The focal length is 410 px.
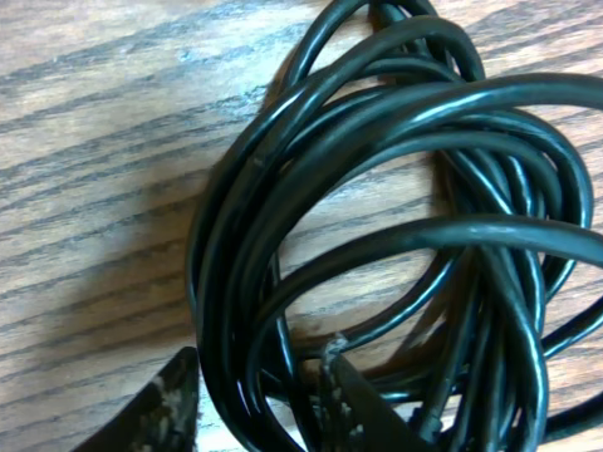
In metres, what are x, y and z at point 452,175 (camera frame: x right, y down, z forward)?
(0.039, -0.013, 0.109)

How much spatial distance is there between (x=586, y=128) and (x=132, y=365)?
14.7 centimetres

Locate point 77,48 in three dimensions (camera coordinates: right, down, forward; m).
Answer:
(-0.056, -0.044, 0.096)

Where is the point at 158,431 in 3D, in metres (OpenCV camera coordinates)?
(-0.022, 0.031, 0.060)

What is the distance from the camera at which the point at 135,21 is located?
3.88 inches

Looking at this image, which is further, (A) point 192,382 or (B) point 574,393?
(B) point 574,393

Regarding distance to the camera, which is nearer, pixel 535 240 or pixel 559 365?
pixel 535 240

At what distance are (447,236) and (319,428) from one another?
62mm

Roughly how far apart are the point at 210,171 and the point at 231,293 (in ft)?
0.113

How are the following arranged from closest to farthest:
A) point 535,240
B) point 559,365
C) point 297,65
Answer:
point 535,240 → point 297,65 → point 559,365

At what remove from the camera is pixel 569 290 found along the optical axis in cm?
13.2

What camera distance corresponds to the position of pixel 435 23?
0.315ft

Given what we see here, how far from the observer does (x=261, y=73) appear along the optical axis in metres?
0.106

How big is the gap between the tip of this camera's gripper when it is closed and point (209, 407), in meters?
0.030

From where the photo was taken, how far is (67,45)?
0.315ft

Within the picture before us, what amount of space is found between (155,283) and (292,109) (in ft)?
0.189

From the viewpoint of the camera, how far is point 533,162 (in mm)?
98

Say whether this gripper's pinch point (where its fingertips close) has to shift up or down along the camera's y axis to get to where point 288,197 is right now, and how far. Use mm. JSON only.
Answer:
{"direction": "up", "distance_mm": 40}

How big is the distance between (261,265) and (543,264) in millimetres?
78

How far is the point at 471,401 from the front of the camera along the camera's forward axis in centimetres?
10.6

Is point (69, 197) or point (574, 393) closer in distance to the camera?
point (69, 197)

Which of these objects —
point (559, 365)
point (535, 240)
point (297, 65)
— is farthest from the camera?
point (559, 365)

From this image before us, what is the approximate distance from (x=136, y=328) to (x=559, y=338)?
0.388 ft

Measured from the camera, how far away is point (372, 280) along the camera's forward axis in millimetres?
116

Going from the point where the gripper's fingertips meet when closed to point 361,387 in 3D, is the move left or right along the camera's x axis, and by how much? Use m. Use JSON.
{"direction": "right", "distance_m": 0.020}

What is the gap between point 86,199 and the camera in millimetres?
101

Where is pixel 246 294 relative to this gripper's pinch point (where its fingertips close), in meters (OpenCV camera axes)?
(-0.003, -0.019, -0.004)
